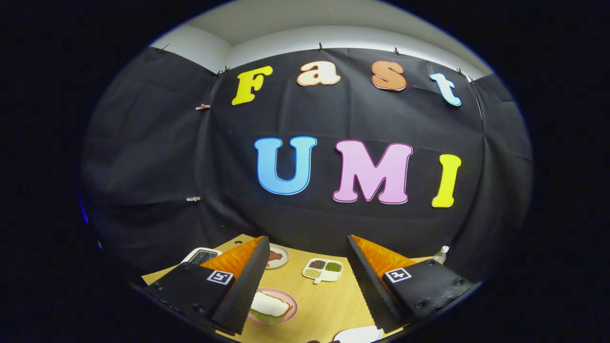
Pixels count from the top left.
[INFO] small round plate position in the image: (284, 260)
[INFO] lens-to-spot at (372, 159) distance: 25.0 inches
